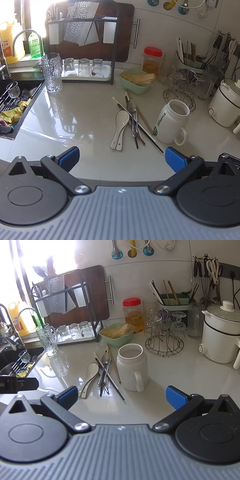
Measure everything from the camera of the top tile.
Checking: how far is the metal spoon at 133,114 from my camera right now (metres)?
It's 0.500 m away.
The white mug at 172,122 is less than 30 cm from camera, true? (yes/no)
no
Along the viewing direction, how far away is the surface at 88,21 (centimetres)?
40.7 cm.
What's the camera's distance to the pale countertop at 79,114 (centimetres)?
Maybe 47.7 cm.
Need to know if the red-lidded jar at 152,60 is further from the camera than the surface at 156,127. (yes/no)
yes
